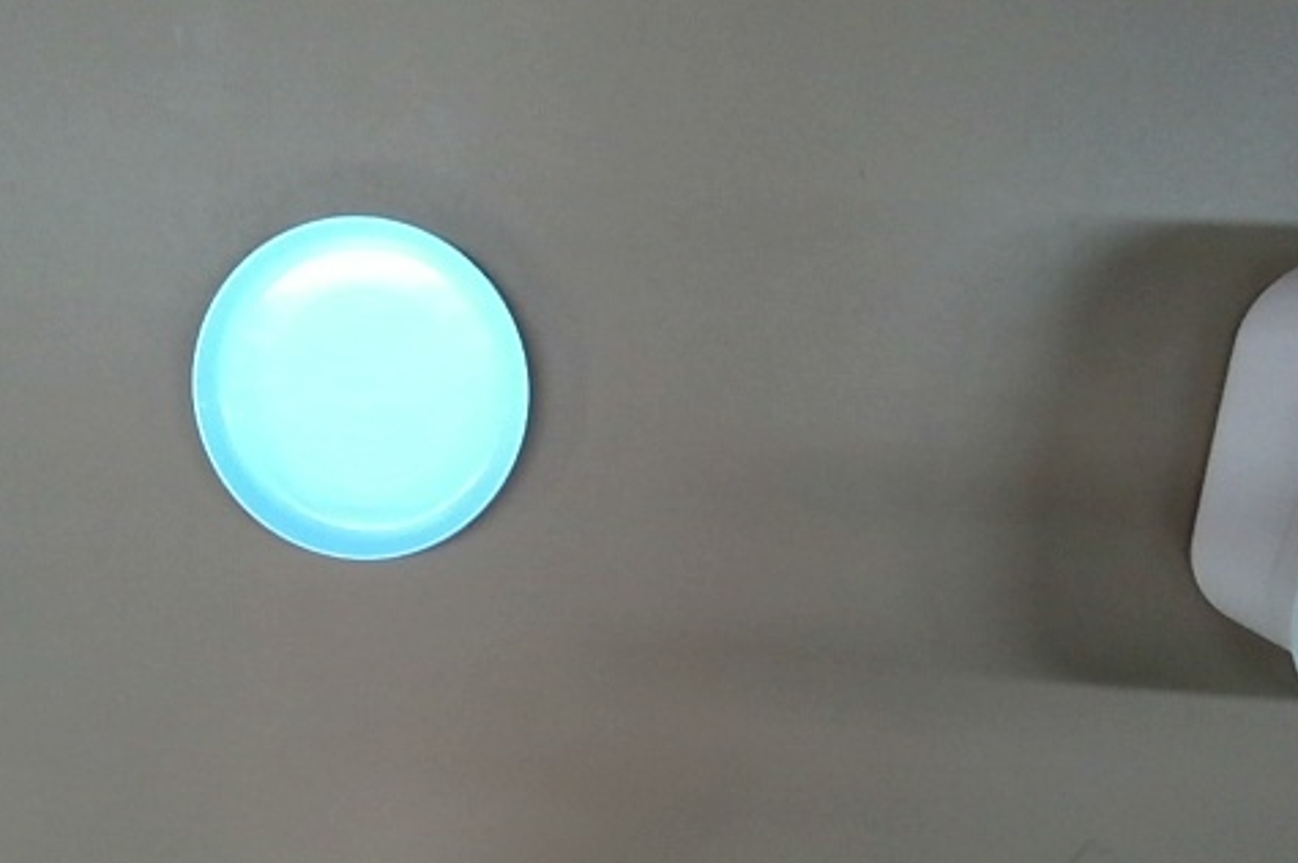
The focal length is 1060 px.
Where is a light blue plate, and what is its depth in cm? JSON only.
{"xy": [362, 370], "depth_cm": 58.5}
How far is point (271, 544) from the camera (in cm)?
61.9
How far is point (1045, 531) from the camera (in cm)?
59.2
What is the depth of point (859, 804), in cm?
63.9
